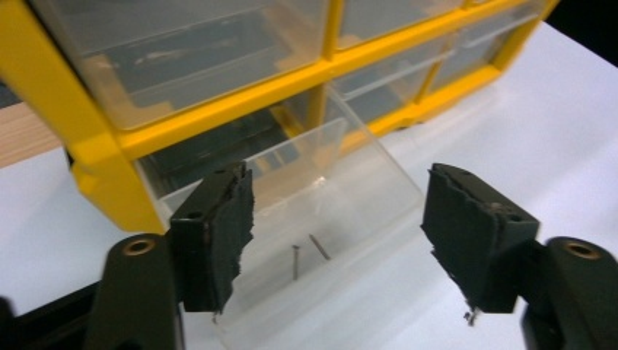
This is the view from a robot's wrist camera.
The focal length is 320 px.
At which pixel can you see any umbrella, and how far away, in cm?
Umbrella not found
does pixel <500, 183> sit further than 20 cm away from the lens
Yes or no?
Yes
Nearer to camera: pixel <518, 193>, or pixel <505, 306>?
Pixel <505, 306>
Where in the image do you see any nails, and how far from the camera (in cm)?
<296, 263>, 24 cm
